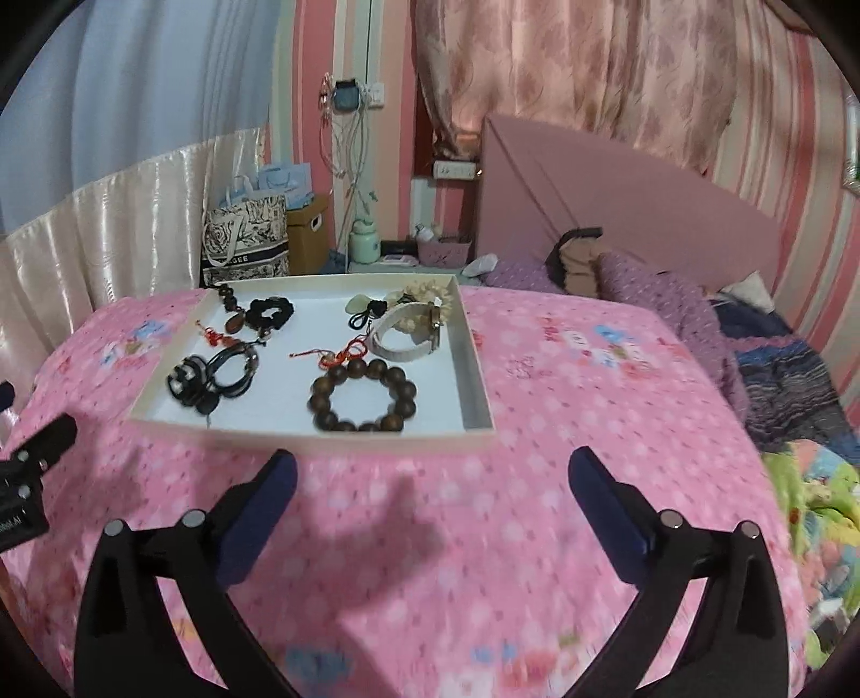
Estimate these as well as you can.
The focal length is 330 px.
In the camera view, which way is the tray at (273,415) from the white-strap watch: left or right?
1: right
2: left
2
Is the white-strap watch narrower than 4 inches or not?
1: Yes
2: No
1
